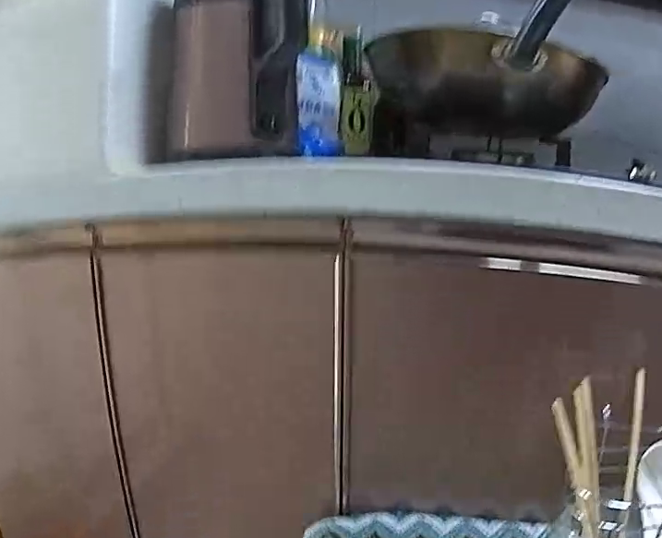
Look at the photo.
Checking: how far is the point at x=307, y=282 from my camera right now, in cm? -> 51.2cm
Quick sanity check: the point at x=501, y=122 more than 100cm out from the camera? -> no
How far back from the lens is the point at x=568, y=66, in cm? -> 60.4cm
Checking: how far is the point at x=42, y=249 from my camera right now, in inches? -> 22.1in
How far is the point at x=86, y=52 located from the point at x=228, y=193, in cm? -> 22.5cm
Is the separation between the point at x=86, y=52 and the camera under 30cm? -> no
